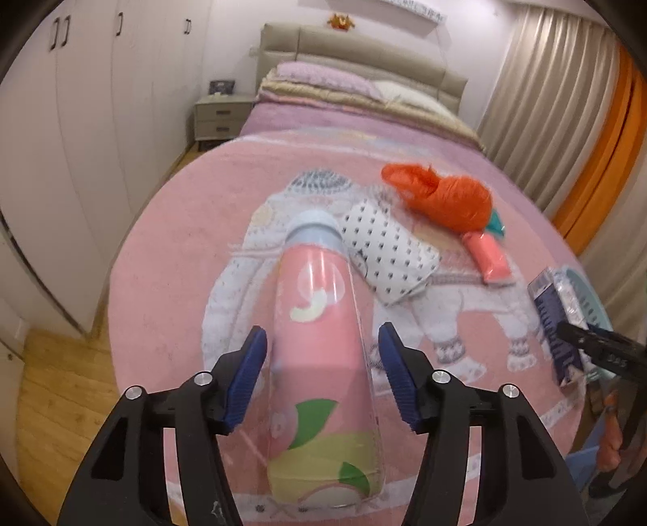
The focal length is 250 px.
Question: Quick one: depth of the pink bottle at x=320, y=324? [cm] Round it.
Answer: It's 12cm away.

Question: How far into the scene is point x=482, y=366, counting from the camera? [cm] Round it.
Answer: Somewhere near 15cm.

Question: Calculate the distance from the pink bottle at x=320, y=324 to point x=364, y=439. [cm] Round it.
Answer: About 6cm.

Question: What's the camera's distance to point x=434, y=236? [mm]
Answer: 233mm or so.

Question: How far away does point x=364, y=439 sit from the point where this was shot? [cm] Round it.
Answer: Around 8cm.

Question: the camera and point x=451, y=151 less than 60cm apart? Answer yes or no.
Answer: No

